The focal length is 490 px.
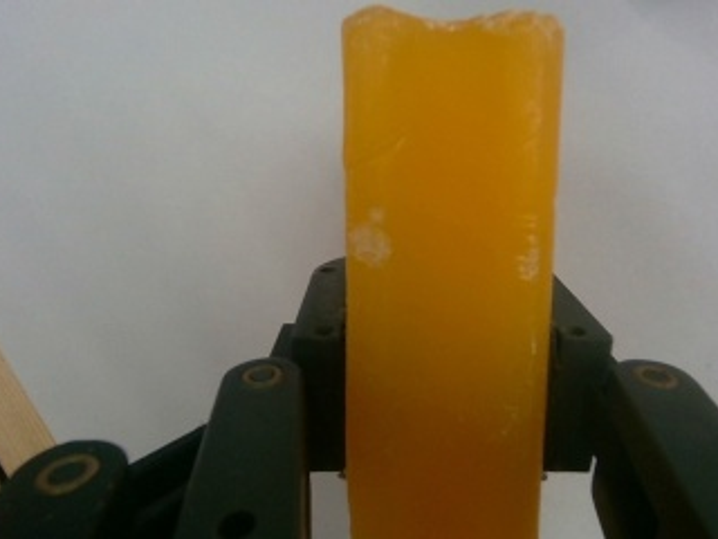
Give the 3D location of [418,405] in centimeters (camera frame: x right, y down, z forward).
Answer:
(0.9, 2.1, 7.4)

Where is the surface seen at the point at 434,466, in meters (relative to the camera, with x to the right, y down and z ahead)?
(0.012, 0.030, 0.074)

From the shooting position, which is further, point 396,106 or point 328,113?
point 328,113

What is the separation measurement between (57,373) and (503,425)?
0.15 m

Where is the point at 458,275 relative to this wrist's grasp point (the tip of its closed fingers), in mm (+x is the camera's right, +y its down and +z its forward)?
(-1, -6, -41)

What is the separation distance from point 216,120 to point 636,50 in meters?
0.15

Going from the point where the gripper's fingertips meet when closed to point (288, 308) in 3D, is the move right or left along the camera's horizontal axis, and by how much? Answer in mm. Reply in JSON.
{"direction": "left", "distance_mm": 39}

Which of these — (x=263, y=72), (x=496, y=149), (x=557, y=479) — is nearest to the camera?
(x=496, y=149)

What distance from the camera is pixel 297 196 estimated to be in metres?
0.17

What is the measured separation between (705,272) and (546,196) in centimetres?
12.5

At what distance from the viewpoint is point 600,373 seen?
0.243 feet

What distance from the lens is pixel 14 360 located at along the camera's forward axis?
168mm

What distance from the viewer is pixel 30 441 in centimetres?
16.6

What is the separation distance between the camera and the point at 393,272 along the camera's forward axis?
72 mm

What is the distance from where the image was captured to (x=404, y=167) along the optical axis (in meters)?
0.07

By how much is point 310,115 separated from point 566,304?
117 millimetres

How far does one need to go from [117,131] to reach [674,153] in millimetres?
193

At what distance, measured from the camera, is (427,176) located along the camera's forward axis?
69 mm

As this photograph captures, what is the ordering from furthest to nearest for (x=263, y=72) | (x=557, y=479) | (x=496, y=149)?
(x=263, y=72), (x=557, y=479), (x=496, y=149)

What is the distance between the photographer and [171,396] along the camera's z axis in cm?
16.4

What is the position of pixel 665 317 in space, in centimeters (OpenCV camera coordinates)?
(10.2, 1.6, 15.6)

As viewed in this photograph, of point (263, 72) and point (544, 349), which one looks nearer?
point (544, 349)

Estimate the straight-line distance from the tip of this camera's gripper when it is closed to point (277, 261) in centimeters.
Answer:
7.0

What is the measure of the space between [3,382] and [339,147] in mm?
137

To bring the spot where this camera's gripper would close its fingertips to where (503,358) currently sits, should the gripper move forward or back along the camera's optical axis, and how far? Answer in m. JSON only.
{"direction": "back", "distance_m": 0.040}

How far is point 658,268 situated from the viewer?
15.7 cm

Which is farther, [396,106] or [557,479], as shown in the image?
[557,479]
